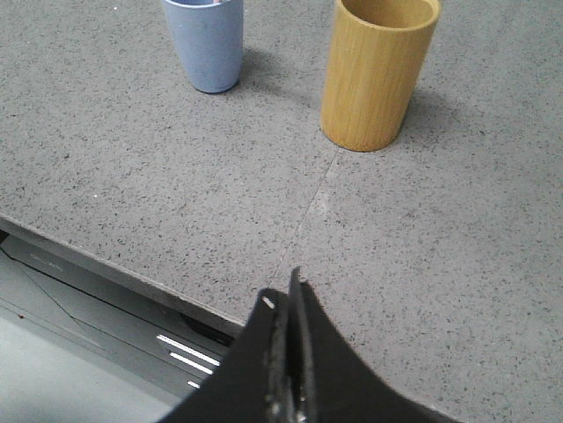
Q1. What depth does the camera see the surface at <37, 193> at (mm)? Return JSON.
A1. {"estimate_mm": 388}

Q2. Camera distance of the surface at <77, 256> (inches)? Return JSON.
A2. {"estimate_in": 14.3}

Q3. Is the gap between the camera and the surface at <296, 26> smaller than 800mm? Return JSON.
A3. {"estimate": true}

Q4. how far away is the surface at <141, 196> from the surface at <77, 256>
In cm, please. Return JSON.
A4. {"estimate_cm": 7.1}

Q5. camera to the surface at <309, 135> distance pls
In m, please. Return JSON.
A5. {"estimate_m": 0.434}

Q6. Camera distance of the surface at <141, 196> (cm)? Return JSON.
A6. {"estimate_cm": 38.7}

